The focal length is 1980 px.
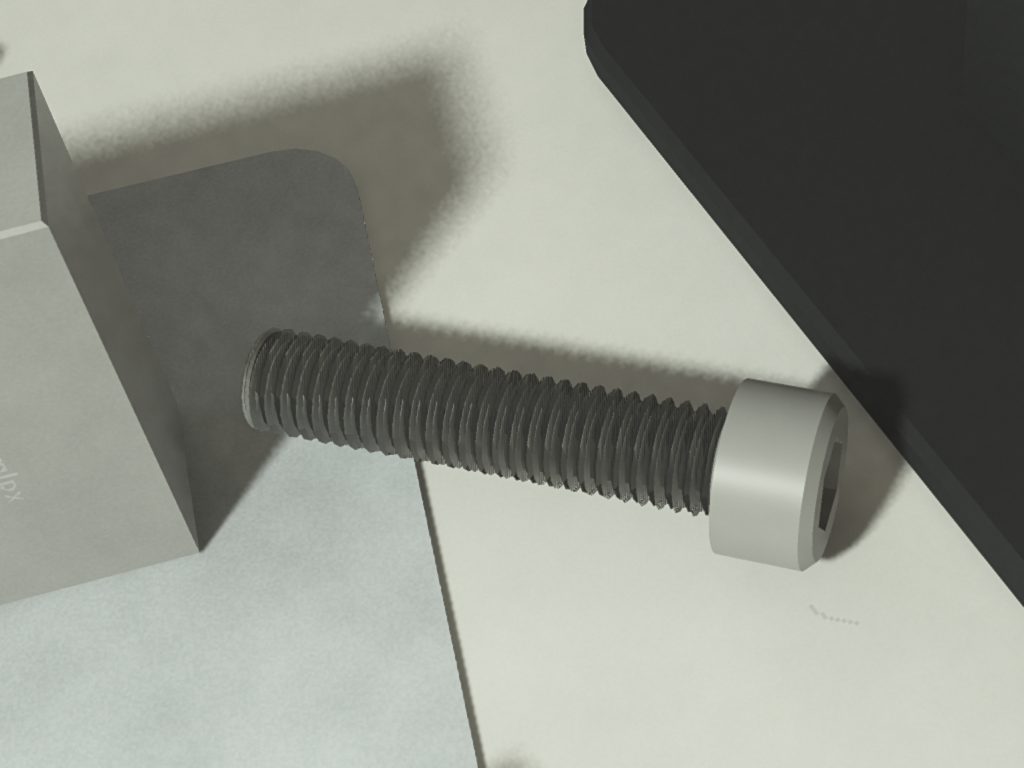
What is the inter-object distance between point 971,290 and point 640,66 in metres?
0.092

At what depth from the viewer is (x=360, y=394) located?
354mm

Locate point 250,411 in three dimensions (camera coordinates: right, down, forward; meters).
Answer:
(-0.048, 0.005, 0.363)

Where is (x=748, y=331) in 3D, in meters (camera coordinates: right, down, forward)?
(0.046, -0.010, 0.384)

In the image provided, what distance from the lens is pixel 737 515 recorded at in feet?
1.077

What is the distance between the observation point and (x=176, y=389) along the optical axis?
1.284ft

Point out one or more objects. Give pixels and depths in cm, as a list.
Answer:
- bolt (572, 436): 34.4 cm

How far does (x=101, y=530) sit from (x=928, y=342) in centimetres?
15.4

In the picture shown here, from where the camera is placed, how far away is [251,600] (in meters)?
0.358

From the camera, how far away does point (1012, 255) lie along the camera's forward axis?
14.70 inches

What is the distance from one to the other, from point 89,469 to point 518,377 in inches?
3.04

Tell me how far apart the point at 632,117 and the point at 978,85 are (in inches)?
2.88

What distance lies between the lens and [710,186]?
1.300 feet

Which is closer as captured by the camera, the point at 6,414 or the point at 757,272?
the point at 6,414

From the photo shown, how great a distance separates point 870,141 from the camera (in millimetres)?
397

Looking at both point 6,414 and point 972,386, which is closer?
point 6,414

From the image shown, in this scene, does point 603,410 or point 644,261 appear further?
point 644,261

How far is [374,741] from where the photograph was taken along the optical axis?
1.103ft
